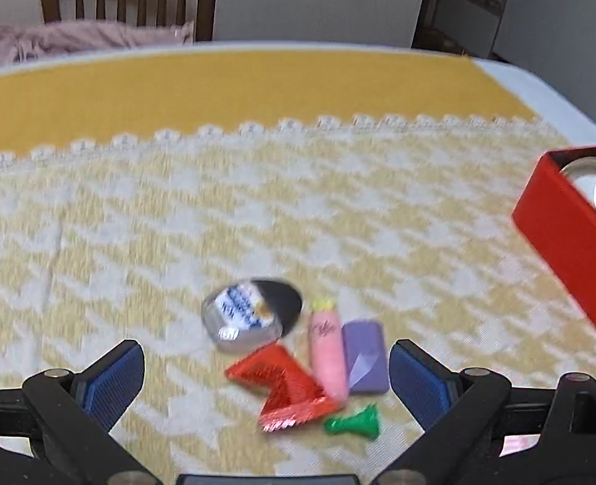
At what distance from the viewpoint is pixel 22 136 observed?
33.6cm

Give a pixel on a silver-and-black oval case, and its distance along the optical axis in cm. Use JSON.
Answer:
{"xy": [250, 312], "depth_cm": 23.2}

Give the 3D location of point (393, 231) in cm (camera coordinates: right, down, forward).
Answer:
(6.6, -0.7, 31.4)

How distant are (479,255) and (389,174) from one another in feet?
0.321

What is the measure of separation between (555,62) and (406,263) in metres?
2.357

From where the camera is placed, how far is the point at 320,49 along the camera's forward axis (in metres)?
0.525

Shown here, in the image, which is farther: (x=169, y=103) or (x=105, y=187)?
(x=169, y=103)

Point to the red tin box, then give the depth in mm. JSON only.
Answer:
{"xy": [591, 263], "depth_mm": 273}

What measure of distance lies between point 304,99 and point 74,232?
0.829ft

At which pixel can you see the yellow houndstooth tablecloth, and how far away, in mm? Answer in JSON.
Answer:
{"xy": [87, 257], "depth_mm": 259}

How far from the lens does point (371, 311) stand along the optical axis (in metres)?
0.264

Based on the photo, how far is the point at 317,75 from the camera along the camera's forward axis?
1.535 feet

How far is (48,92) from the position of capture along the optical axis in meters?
0.391

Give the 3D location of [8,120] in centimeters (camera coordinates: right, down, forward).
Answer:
(-26.3, -11.2, 35.1)

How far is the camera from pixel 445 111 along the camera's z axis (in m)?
0.456

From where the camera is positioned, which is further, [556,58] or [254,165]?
[556,58]

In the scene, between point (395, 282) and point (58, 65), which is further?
point (58, 65)

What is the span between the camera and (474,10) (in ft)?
8.147

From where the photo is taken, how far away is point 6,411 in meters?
0.078

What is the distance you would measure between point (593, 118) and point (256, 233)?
2.261m
